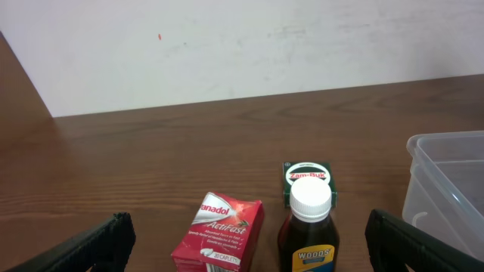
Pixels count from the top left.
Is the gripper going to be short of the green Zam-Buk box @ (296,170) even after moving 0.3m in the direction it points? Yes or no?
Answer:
no
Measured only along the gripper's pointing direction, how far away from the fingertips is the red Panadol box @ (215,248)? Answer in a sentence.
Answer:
In the pointing direction, the distance still to close between the jaws and the red Panadol box @ (215,248) is 0.092m.
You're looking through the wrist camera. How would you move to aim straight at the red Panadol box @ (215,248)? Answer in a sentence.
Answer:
The horizontal and vertical correction to target the red Panadol box @ (215,248) is 0.026m to the left and 0.128m down.
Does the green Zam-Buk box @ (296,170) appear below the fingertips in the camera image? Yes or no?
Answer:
No.
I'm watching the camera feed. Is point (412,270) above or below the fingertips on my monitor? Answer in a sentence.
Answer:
In the image, point (412,270) is below the fingertips.
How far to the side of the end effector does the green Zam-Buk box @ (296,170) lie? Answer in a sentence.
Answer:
The lateral move that lines the hand up with the green Zam-Buk box @ (296,170) is 0.071m to the right.
